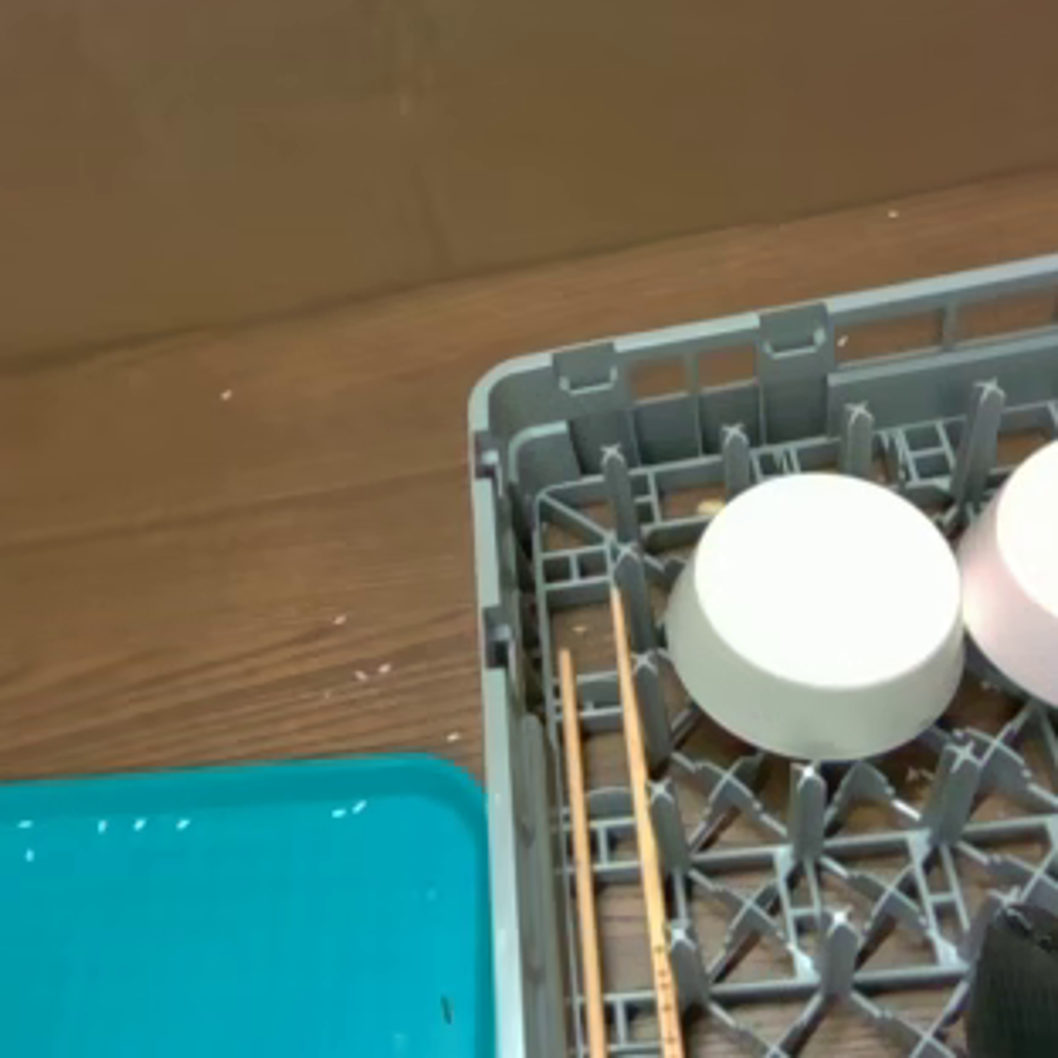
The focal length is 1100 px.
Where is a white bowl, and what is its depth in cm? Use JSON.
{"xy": [812, 615], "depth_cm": 41.1}
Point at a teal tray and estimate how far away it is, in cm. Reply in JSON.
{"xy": [208, 947], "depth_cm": 49.9}
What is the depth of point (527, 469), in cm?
55.1
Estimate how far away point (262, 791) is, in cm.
53.2
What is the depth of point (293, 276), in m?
0.719
